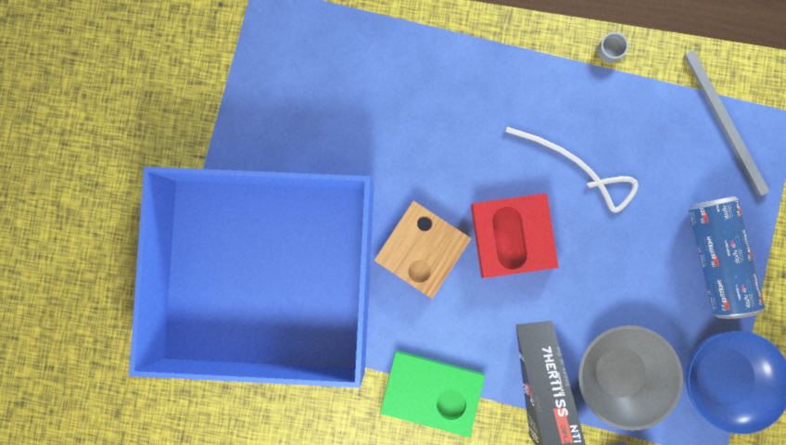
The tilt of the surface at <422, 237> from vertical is 90 deg.
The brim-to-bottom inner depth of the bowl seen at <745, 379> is 30 mm.
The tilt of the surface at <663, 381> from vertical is 41 deg.
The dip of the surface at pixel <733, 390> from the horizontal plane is 0 deg.
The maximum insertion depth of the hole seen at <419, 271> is 9 mm.
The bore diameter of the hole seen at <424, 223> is 19 mm.
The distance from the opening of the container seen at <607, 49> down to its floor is 13 mm.
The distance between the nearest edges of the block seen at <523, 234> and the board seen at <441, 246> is 7 mm.
